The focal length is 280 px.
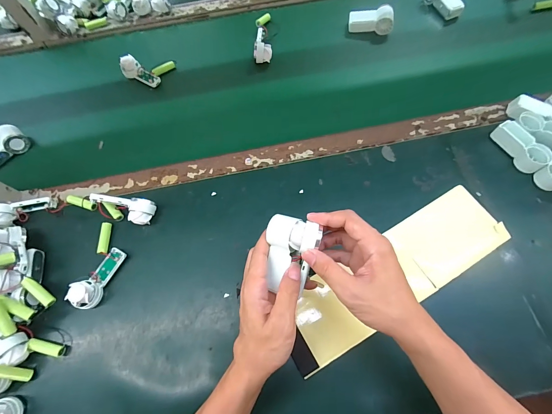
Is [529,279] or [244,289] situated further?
[529,279]

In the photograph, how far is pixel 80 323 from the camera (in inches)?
16.65

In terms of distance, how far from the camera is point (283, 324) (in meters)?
0.285

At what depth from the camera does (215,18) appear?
67.7 cm

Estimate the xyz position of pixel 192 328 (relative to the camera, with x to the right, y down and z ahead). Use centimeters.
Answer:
(-11.9, 17.4, 40.6)

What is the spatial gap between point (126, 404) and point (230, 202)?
309 millimetres

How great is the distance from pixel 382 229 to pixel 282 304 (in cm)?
22.8

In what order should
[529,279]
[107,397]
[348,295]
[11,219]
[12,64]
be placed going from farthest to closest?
[12,64], [11,219], [529,279], [107,397], [348,295]

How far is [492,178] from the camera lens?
0.472 m

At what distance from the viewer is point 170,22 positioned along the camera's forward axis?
0.683m

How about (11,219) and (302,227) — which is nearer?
(302,227)

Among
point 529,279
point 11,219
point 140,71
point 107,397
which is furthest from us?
point 140,71

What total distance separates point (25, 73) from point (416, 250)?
0.929 m

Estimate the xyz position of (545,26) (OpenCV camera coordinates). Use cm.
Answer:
(60.0, -40.3, 63.1)

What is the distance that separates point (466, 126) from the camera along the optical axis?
514 millimetres

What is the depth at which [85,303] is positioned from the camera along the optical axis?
1.359ft

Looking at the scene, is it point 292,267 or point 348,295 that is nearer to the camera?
point 348,295

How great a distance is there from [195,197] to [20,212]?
0.291m

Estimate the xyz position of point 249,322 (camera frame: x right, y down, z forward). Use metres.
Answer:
(-0.028, 0.123, 0.300)

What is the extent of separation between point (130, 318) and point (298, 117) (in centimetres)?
47.4

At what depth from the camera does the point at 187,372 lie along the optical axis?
38.2cm

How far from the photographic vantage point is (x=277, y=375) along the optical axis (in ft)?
1.225

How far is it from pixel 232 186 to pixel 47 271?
31.9 cm
